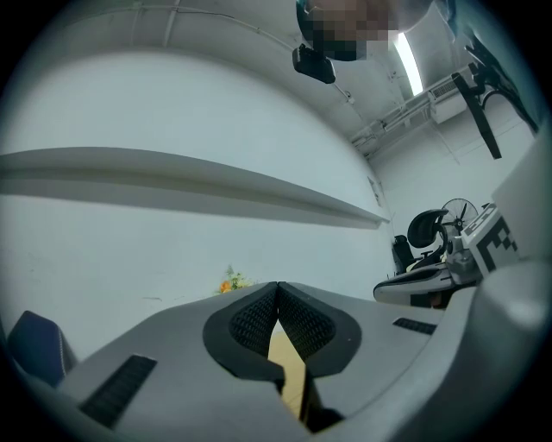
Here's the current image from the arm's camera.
(1) Estimate how far from the lens pixel (x=327, y=198) is. In cm, please. Leave out the unit.
Solution: 91.1
(2) What's the camera's distance to pixel (x=364, y=286)? In cm, please. Leave out the unit.
Solution: 113.0
(3) Given pixel (x=272, y=173) and pixel (x=328, y=220), return the one closer to the camera.
Solution: pixel (x=272, y=173)
(4) Pixel (x=354, y=209) closer than pixel (x=166, y=181)?
Solution: nope
(5) Pixel (x=181, y=136) — depth? In cm, please. Leave out the unit.
Solution: 40.1
(6) Judging from the image, how far is pixel (x=364, y=286) from pixel (x=272, y=173)? In cm, please. Leave out the unit.
Solution: 143.1
(7) Estimate how far pixel (x=354, y=209) lies from pixel (x=328, y=220) in the physical scene. In cm, please. Leave out the unit.
Solution: 40.6
